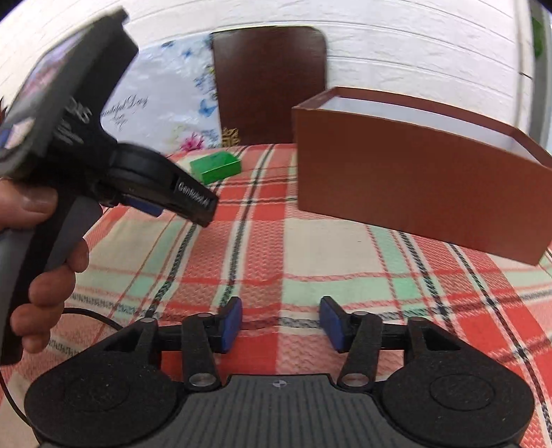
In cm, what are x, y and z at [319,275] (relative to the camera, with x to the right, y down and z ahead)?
(3.2, 3.7, 18.7)

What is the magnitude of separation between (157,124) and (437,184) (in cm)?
51.2

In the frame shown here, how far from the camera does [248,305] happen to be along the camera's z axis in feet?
0.55

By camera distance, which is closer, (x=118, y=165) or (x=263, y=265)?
(x=118, y=165)

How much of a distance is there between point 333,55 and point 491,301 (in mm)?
463

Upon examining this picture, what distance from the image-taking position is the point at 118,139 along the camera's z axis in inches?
19.48

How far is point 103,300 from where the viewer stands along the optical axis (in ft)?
0.56

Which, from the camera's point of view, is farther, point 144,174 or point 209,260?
point 209,260

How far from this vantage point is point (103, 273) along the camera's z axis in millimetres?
198

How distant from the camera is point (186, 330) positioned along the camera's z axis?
0.08 meters

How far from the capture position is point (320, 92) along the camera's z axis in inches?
16.80

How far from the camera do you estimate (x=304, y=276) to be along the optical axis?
0.19 m

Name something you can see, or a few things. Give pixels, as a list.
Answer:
- black cable [91,315]

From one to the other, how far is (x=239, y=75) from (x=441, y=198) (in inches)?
15.77

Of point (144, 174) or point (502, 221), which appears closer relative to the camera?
point (144, 174)

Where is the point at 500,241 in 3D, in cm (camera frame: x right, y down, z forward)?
(21.4, 1.2, 18.0)

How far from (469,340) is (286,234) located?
0.17 metres

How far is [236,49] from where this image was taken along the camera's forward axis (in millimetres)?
398
